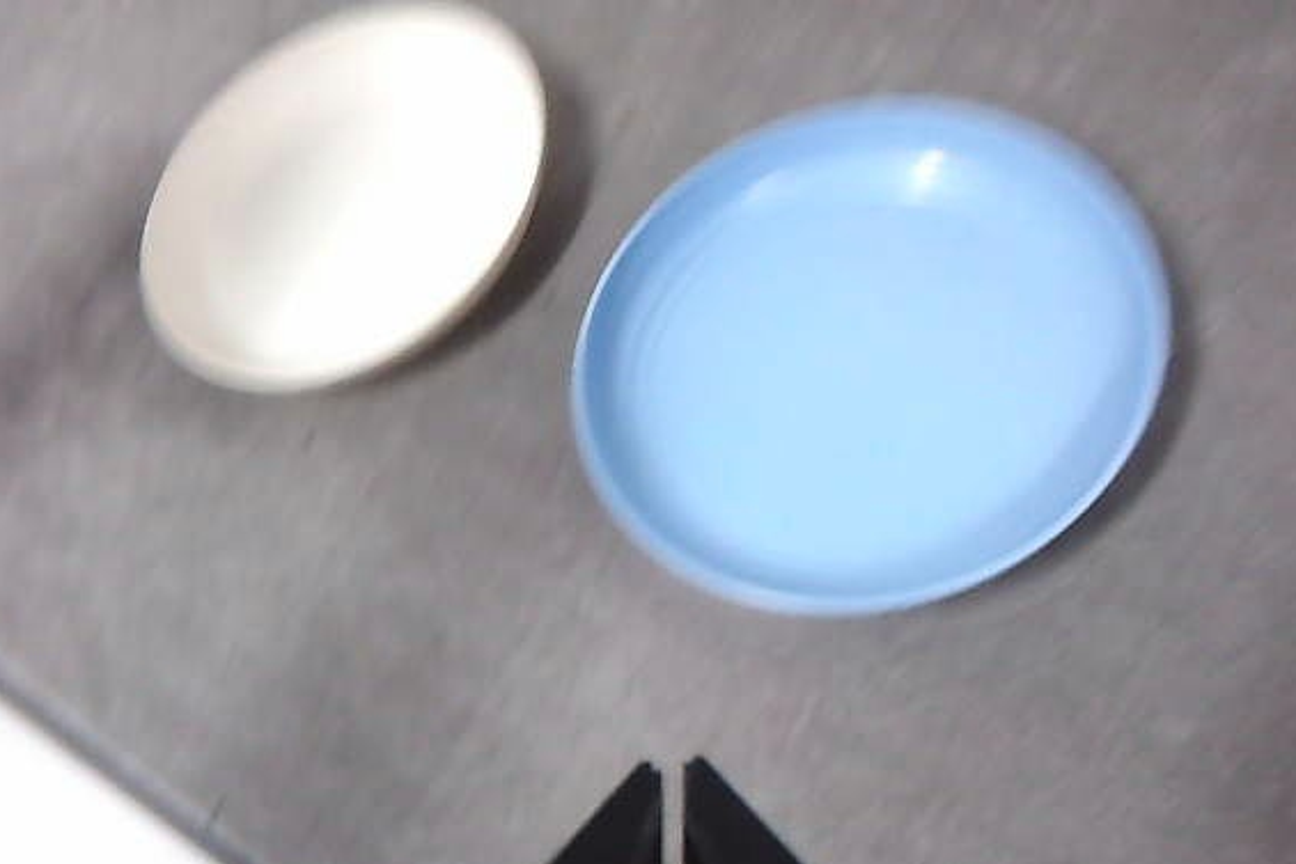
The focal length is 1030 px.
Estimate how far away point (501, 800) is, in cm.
36.2
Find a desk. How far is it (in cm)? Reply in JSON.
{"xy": [377, 690], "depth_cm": 39.2}
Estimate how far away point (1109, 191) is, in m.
0.375
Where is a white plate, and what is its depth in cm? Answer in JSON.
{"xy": [345, 193], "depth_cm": 48.0}
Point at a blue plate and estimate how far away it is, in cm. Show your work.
Location: (877, 349)
Edges: (571, 416), (1169, 296)
Size in the image = √((1169 − 571)² + (416 − 296)²) = 610 px
Real size ≈ 20.3 cm
Depth = focal length × real size ÷ size in the image = 1030 × 20.3 ÷ 610 = 34.3 cm
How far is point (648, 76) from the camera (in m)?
0.460
